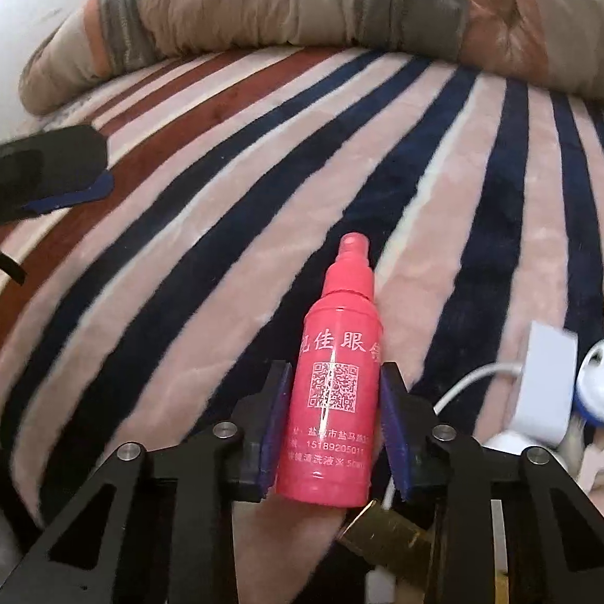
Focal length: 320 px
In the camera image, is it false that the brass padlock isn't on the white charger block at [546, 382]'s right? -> No
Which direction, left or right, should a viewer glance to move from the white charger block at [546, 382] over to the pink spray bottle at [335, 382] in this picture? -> Left
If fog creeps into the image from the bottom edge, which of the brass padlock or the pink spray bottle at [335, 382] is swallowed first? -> The brass padlock
